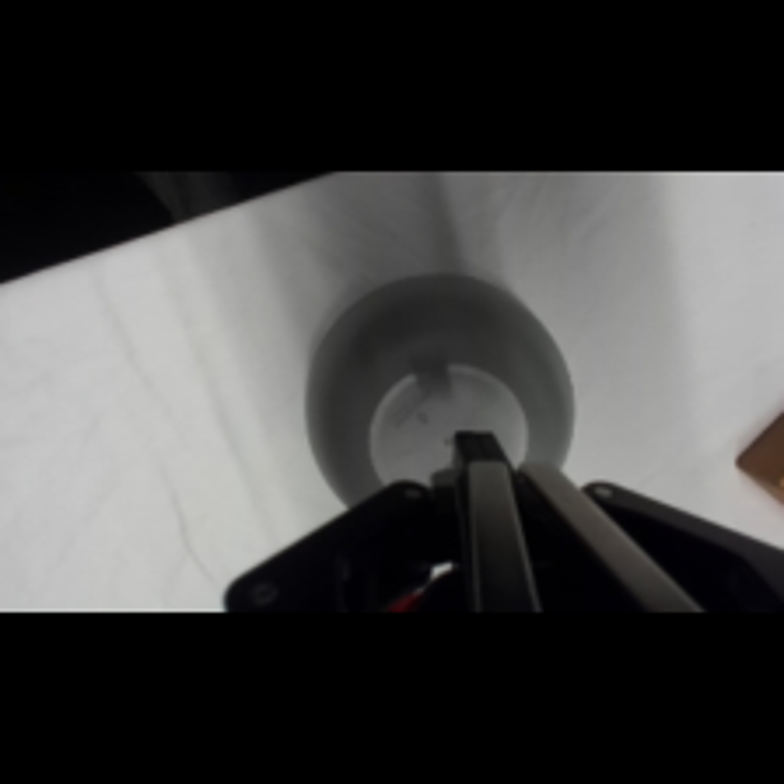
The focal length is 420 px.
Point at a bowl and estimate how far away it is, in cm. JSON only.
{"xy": [439, 404], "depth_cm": 21.9}
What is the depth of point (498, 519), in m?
0.093
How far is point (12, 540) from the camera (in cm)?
30.4
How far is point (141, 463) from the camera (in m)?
0.292
